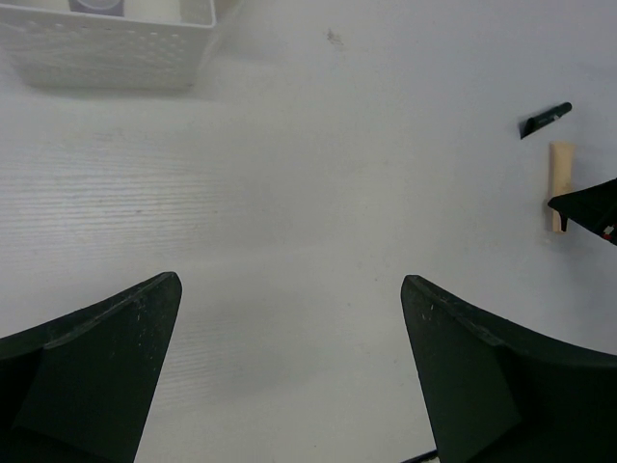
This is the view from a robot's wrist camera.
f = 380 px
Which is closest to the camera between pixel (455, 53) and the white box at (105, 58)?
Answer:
white box at (105, 58)
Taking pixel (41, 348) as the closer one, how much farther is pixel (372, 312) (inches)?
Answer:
12.0
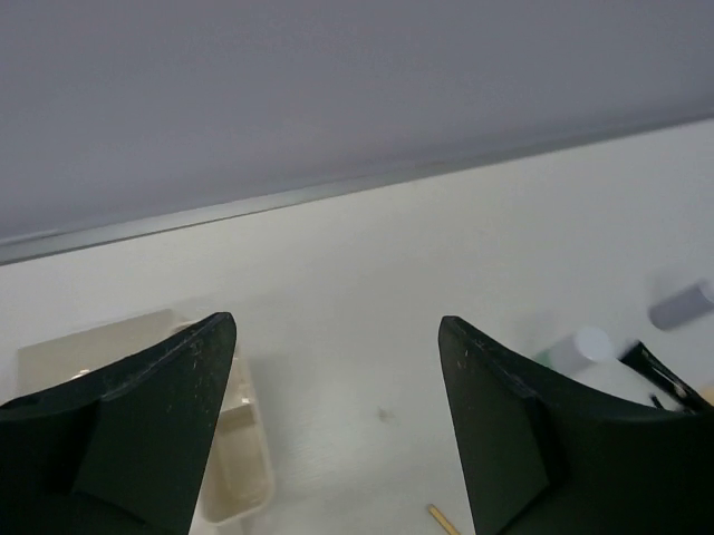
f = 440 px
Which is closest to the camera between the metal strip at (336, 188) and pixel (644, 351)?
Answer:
pixel (644, 351)
